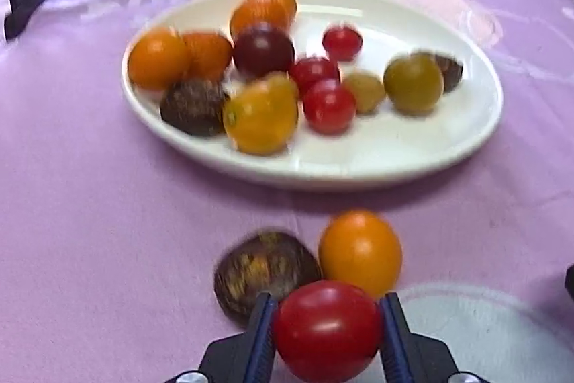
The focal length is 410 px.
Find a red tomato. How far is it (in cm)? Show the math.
Pixel: (325, 327)
Endpoints: (284, 362), (373, 300)
Size in the image = √((373 − 284)² + (362 − 300)²) = 108 px
Real size ≈ 2.9 cm
Distance = focal length × real size / size in the image = 410 × 2.9 / 108 = 11.0 cm
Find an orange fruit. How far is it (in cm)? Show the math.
Pixel: (359, 251)
Endpoints: (323, 234), (401, 267)
Size in the image = √((401 − 323)² + (267 − 234)²) = 85 px
Real size ≈ 3.5 cm
Distance = focal length × real size / size in the image = 410 × 3.5 / 85 = 16.9 cm
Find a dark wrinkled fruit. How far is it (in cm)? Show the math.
Pixel: (273, 264)
Endpoints: (216, 298), (304, 246)
Size in the image = √((304 − 216)² + (298 − 246)²) = 102 px
Real size ≈ 4.2 cm
Distance = focal length × real size / size in the image = 410 × 4.2 / 102 = 16.9 cm
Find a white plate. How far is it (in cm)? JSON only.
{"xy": [385, 148], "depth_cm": 23.9}
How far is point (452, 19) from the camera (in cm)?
38.8
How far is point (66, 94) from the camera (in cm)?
25.3
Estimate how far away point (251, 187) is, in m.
0.217
